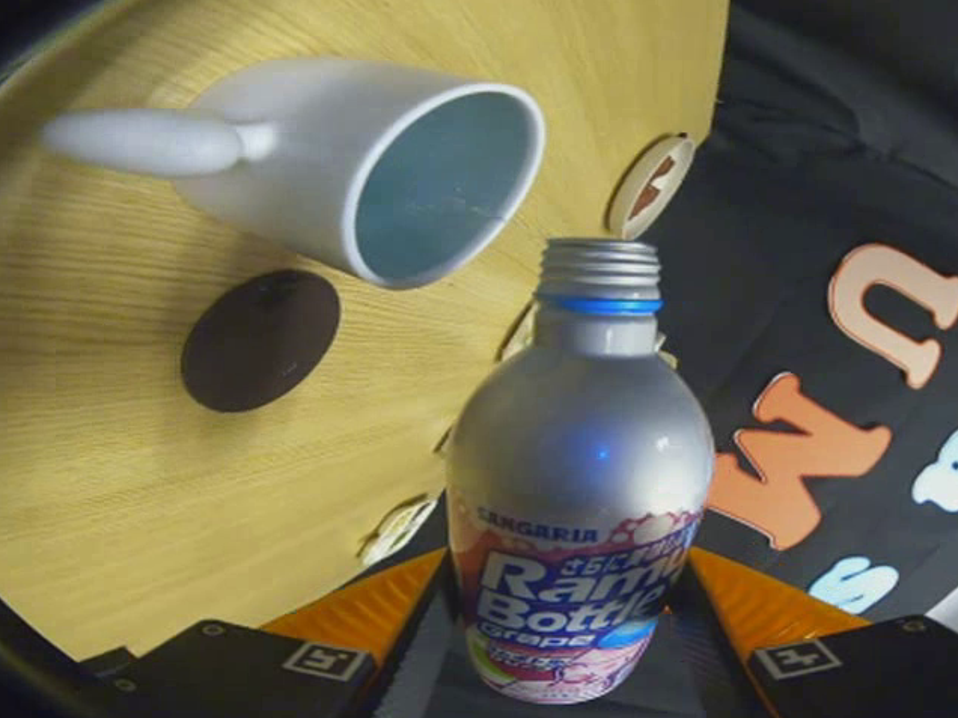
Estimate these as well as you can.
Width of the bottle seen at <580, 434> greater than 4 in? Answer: No
